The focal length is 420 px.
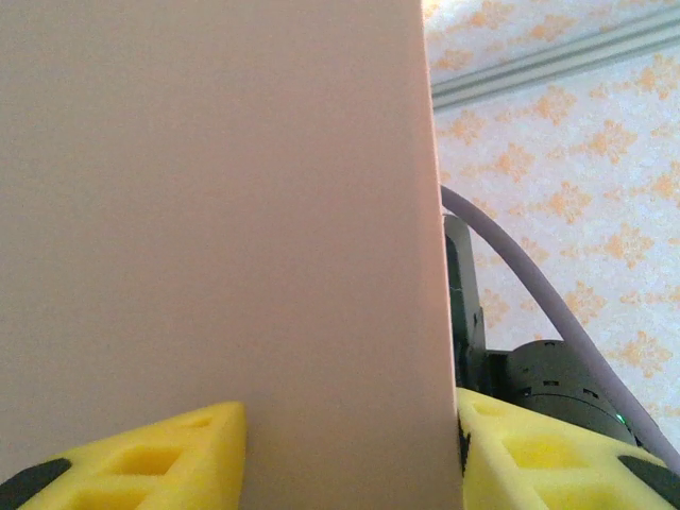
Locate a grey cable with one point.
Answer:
(567, 323)

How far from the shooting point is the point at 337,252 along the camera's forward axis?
96 mm

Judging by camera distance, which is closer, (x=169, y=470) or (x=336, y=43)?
(x=169, y=470)

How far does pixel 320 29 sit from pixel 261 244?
5.6cm

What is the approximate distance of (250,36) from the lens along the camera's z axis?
10.8 centimetres

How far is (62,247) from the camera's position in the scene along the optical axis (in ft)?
0.357

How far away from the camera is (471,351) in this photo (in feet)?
0.600

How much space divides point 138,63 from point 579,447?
132mm

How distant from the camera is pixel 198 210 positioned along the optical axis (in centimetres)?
10.4

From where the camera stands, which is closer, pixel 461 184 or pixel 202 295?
pixel 202 295

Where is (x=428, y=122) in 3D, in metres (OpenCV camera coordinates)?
(0.021, -0.030, 0.095)

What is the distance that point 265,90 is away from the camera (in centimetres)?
10.5

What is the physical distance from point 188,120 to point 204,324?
53 millimetres

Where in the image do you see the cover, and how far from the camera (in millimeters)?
(213,213), 103 millimeters

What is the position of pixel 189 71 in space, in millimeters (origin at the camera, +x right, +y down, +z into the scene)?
(-39, -49, 111)

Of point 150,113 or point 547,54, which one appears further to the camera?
point 547,54

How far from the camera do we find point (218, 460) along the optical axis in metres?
0.074

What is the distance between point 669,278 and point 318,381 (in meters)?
0.600

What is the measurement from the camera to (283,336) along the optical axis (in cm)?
9.7
